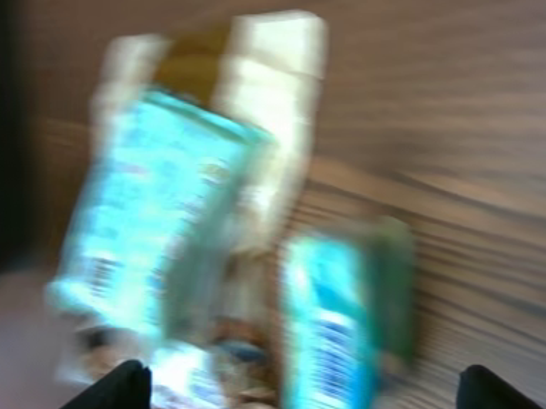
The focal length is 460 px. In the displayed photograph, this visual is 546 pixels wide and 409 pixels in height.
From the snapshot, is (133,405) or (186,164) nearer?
(133,405)

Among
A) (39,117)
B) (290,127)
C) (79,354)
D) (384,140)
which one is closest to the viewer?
(384,140)

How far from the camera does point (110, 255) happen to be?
0.761 feet

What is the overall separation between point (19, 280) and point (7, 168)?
0.132 metres

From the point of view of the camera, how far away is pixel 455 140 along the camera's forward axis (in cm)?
16.6

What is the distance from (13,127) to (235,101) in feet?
0.961

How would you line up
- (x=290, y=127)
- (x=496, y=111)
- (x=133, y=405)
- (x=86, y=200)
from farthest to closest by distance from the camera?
(x=86, y=200)
(x=290, y=127)
(x=496, y=111)
(x=133, y=405)

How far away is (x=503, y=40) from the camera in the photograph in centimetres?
15.1

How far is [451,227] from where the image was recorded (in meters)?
0.170

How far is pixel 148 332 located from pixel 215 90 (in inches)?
4.74

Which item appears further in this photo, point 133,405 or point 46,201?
point 46,201

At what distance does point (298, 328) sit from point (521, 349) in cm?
8.0

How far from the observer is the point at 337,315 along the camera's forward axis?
0.496 feet

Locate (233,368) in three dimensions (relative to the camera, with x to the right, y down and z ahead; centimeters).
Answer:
(-1.9, 8.2, 23.1)

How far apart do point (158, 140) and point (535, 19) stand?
0.162m

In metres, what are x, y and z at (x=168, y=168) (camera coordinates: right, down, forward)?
(-0.047, -0.016, 0.218)

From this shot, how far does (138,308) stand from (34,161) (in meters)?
0.278

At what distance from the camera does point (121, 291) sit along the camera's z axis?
228 millimetres

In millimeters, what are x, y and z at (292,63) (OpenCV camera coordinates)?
(10, -64, 213)

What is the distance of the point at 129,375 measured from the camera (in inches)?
3.43

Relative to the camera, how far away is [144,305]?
0.217m

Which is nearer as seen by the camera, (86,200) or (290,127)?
(290,127)

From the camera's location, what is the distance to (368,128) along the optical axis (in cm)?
19.1
